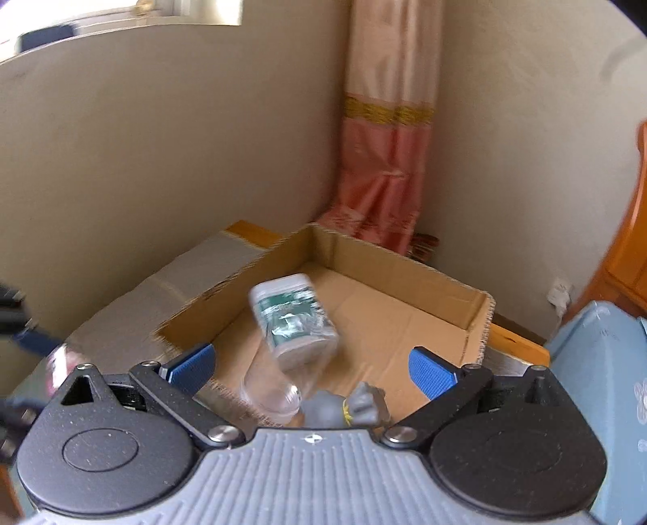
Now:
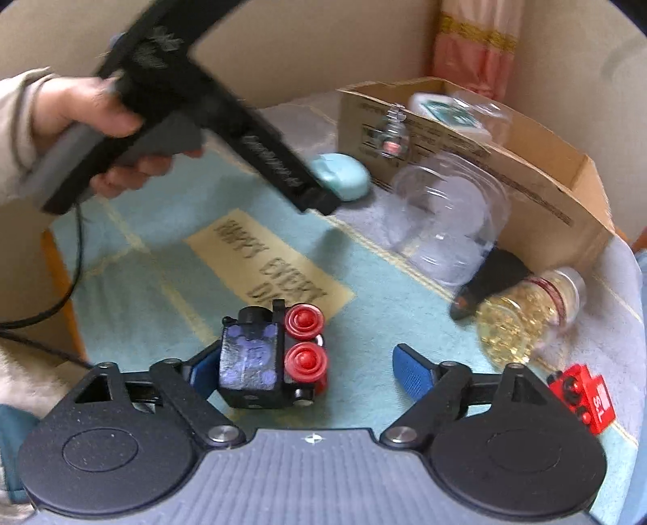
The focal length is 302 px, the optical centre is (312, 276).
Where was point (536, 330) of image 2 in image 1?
out of view
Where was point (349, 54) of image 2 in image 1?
[232, 180]
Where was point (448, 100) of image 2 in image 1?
[290, 286]
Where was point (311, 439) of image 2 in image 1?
on the gripper
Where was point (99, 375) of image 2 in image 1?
on the gripper
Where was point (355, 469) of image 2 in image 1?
on the gripper
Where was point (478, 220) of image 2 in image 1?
hidden
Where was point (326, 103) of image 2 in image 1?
[191, 273]
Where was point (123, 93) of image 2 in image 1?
out of view
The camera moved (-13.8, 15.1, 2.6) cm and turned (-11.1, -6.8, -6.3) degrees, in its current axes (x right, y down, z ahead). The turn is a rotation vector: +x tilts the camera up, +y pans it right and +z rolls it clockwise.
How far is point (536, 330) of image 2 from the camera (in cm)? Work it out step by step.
Match in image 1: out of view, so can't triangulate
Depth ≈ 14.0 cm
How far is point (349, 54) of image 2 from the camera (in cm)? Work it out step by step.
Match in image 1: (232, 180)
Lens distortion: too large to triangulate
Depth ≈ 49.0 cm
